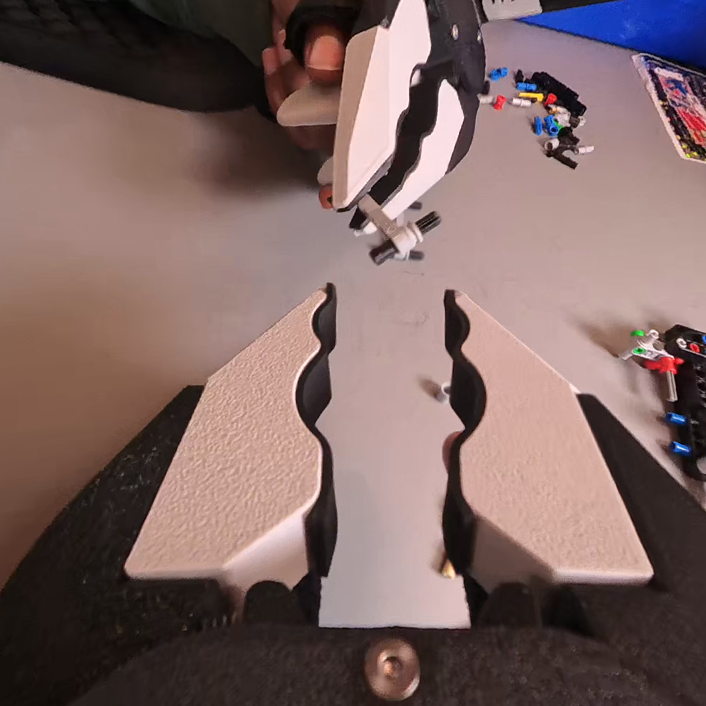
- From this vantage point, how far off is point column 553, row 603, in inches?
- 2.5 in from the camera.
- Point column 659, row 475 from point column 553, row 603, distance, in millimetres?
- Roughly 28 mm in a straight line.
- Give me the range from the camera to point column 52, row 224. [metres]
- About 0.232 m from the camera.
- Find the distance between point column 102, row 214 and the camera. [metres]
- It's 0.240 m away.
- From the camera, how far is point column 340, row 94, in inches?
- 7.0 in or so.
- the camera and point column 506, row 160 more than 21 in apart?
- No.
